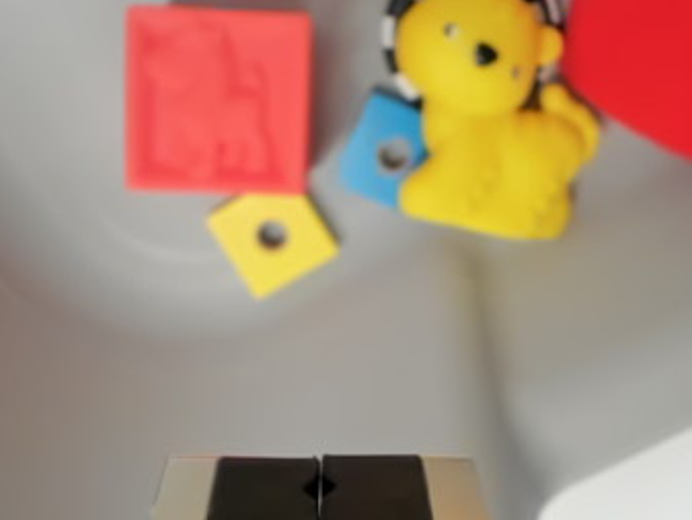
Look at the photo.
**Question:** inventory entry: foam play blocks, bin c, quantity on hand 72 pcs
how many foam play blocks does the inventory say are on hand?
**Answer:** 72 pcs

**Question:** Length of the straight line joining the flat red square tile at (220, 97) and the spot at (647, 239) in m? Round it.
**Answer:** 0.15 m

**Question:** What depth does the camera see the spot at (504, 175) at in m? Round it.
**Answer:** 0.34 m

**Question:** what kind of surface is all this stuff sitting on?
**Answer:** a smooth, plain grey surface

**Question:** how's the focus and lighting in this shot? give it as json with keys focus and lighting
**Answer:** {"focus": "soft and blurry", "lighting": "diffuse with soft shadows"}

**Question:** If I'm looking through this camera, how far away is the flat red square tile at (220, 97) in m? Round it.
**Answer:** 0.31 m

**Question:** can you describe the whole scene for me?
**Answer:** several brightly coloured toys and blocks are grouped near the top of a smooth grey surface, including a yellow animal figure, a red square block with a raised animal shape, and small yellow and blue pieces with holes. part of a bigger red object shows at the top right. the dark tips of a gripper poke in at the bottom.

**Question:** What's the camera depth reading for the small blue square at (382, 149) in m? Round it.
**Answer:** 0.37 m

